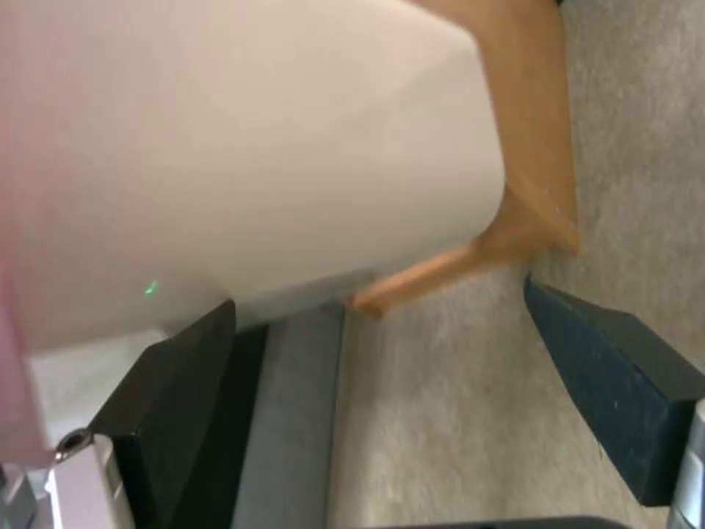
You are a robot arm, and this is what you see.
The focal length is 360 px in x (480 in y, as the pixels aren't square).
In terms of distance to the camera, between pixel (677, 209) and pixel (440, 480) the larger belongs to pixel (440, 480).
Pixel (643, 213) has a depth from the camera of 371 mm.
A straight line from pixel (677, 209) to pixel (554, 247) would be 120 mm long.
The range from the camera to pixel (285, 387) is 687 mm.
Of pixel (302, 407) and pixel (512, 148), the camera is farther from pixel (302, 407).
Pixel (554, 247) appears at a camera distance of 443 mm.
